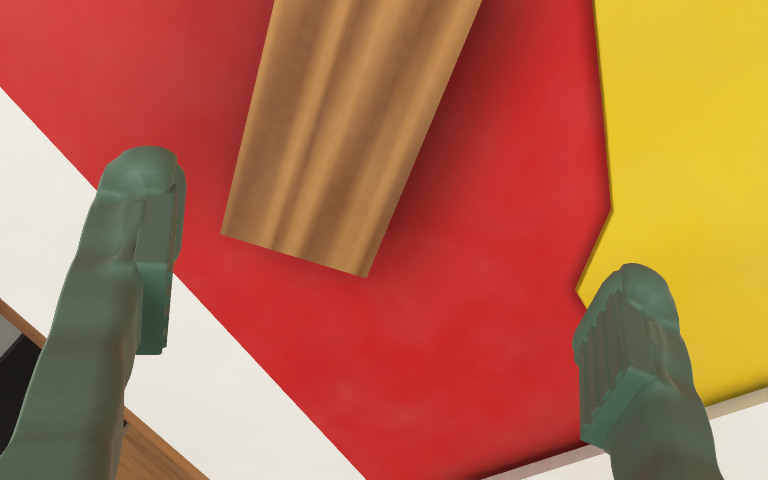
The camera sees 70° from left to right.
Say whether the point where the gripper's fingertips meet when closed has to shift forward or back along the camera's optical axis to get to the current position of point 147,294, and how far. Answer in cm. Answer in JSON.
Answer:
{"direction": "back", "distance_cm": 4.1}

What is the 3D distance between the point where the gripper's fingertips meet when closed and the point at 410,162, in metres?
0.068

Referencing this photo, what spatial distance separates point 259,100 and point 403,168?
0.055 m

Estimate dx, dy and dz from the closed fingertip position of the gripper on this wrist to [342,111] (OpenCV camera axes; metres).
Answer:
(-0.017, -0.048, 0.050)

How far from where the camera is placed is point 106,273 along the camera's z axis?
0.291 feet

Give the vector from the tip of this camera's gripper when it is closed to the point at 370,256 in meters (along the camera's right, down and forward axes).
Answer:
(-0.008, 0.003, 0.080)

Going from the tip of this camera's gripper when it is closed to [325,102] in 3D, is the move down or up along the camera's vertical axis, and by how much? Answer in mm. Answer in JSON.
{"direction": "up", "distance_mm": 50}

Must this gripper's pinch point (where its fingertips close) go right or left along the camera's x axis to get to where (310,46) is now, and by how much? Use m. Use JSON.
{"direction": "left", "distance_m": 0.026}

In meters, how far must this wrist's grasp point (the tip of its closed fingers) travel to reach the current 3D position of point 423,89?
0.072

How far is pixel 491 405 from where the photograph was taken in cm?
30.7

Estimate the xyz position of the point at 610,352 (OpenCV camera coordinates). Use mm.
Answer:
(48, 24, 116)

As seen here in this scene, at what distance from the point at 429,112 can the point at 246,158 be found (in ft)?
0.220

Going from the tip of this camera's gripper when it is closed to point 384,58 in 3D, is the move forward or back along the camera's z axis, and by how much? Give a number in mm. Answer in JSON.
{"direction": "forward", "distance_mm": 41}

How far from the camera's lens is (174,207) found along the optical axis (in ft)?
0.367

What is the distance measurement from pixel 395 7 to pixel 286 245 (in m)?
0.096

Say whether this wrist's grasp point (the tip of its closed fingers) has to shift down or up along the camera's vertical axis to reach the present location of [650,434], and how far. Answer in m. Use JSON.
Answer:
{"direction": "down", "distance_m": 0.030}

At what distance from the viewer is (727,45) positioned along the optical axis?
20.2cm

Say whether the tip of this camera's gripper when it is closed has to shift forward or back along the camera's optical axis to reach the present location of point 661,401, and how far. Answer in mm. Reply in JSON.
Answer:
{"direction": "back", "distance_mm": 37}

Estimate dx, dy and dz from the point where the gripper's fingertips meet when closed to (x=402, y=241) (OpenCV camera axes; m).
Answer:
(0.006, -0.003, 0.117)

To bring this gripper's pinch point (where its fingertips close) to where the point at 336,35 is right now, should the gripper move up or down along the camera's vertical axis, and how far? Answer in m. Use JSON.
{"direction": "up", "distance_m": 0.069}
